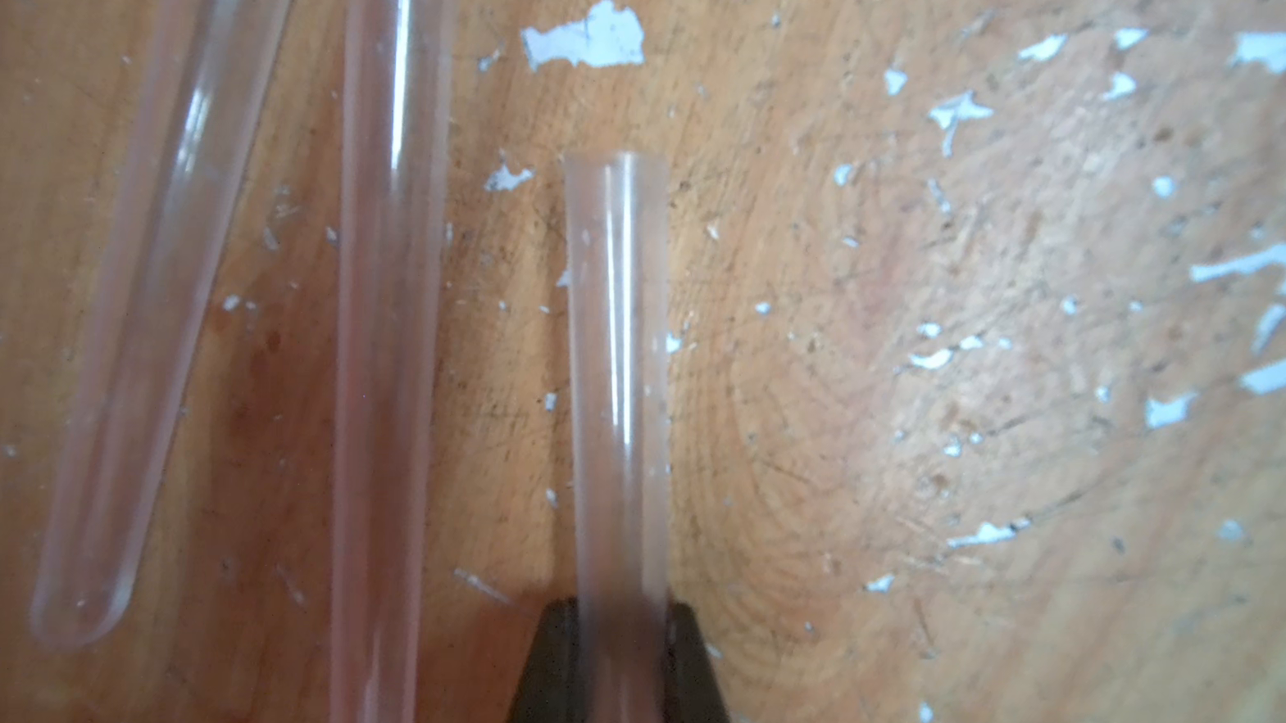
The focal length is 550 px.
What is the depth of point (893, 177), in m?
0.085
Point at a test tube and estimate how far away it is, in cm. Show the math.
Location: (633, 514)
Edges: (574, 493), (666, 490)
Apparent span = √((666 − 574)² + (493 − 490)²) = 92 px
Physical span ≈ 1.6 cm
Depth = focal length × physical span ÷ apparent span = 550 × 1.6 ÷ 92 = 9.6 cm
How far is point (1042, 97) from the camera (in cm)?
8.2
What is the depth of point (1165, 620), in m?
0.087
